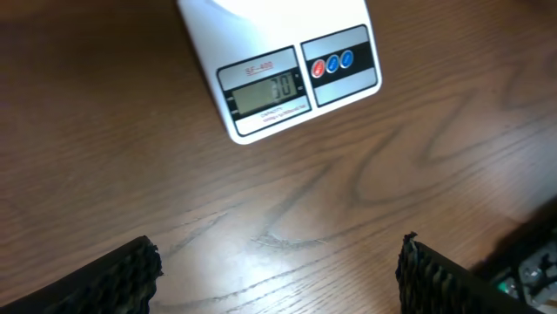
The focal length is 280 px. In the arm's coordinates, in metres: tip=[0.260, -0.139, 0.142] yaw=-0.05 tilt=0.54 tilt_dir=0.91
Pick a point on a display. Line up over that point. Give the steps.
Display: pixel (265, 92)
Going straight down, the gripper lands at: (221, 193)
Offset right in the picture: about 0.032 m
Offset up in the picture: about 0.083 m
Picture right, in the arm's axes = (cos(yaw), sin(yaw)) = (cos(-0.05), sin(-0.05)) = (0.999, -0.050)
Picture up, in the arm's axes = (-sin(yaw), cos(yaw)) = (0.050, 0.999)
Move = offset right * picture right + offset up * picture up = 0.032 * (0.999, -0.050) + 0.083 * (0.050, 0.999) = (0.036, 0.081) m
New position = tip + move = (0.260, -0.139) + (0.036, 0.081) = (0.296, -0.058) m
Distance to move = sqrt(0.036^2 + 0.081^2) = 0.089 m
Already lined up (within 0.02 m)? 0.089 >= 0.02, so no
